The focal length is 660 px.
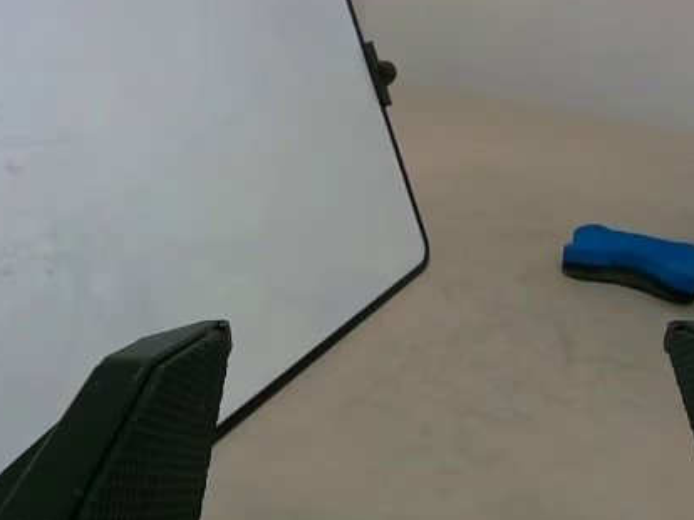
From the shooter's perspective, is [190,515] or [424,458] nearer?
[190,515]

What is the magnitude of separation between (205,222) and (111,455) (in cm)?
17.6

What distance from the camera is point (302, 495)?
20.4 cm

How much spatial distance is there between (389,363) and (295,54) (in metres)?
0.137

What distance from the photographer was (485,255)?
367 mm

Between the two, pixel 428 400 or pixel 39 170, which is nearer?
pixel 39 170

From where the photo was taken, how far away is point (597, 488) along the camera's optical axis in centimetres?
20.3

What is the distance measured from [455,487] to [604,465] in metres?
0.052

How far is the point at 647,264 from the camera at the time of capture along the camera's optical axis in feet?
1.039

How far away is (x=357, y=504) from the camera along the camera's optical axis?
0.659 ft

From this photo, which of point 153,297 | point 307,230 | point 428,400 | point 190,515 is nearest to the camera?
point 190,515

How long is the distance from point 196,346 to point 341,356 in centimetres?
18.7

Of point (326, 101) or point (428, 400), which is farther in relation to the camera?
point (326, 101)

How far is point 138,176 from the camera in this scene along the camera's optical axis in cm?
21.7

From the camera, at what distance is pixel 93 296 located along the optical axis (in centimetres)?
19.8

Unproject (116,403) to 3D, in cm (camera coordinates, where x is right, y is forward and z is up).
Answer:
(-2.5, 7.2, -1.6)

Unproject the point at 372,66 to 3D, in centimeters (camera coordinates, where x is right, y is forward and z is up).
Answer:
(1.3, 32.9, 9.5)

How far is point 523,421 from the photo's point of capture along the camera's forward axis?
234 mm

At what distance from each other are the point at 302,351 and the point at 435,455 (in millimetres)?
72

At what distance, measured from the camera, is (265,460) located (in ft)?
0.718

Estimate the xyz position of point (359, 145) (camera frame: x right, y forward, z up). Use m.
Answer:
(0.006, 0.315, 0.054)

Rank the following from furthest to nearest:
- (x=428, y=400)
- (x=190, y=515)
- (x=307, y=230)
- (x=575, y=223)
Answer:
1. (x=575, y=223)
2. (x=307, y=230)
3. (x=428, y=400)
4. (x=190, y=515)

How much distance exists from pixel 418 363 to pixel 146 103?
0.464ft
